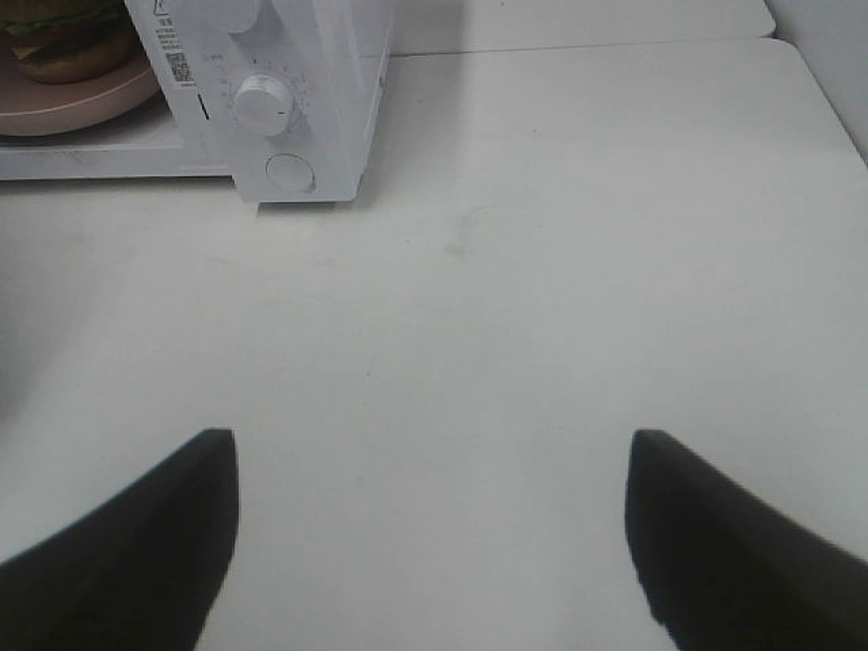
**How far away from the fingertips is the microwave at (266, 87)? Use cm.**
38.4 cm

